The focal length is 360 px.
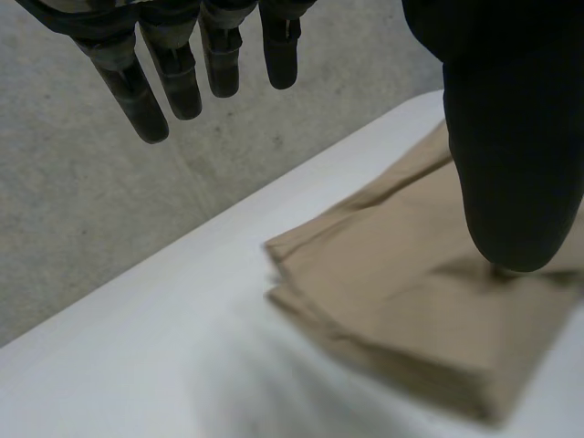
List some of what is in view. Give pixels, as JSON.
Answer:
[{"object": "shorts", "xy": [429, 310]}]

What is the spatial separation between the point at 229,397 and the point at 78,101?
0.549m

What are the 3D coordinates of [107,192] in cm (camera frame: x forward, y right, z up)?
(63.7, -33.2, 5.4)

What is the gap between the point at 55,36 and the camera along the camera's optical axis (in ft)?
1.870

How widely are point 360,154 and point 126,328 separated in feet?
1.749

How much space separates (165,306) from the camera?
49.3cm

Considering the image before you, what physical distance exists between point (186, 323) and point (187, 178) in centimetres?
34.9

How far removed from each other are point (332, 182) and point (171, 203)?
314mm

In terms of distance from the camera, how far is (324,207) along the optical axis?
60.1 centimetres

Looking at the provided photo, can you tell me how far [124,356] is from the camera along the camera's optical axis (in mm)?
412

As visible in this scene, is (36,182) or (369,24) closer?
(36,182)

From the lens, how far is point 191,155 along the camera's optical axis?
27.66 inches

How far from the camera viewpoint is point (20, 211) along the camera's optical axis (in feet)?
1.899

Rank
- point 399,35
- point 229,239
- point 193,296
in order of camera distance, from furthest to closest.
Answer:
1. point 399,35
2. point 229,239
3. point 193,296

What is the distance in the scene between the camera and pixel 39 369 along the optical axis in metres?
0.450

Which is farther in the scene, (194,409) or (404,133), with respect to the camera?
(404,133)

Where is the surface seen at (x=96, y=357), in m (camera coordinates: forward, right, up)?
(0.427, -0.236, -0.163)

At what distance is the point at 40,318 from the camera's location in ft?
1.999
